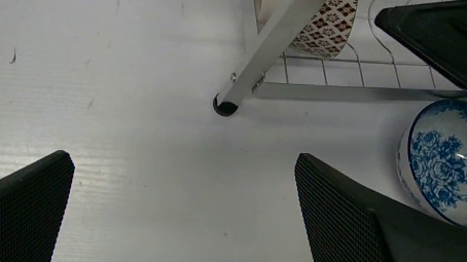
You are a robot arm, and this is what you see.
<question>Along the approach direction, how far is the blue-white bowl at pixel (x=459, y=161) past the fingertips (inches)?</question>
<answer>5.3</answer>
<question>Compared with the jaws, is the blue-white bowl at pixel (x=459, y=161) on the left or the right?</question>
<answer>right</answer>
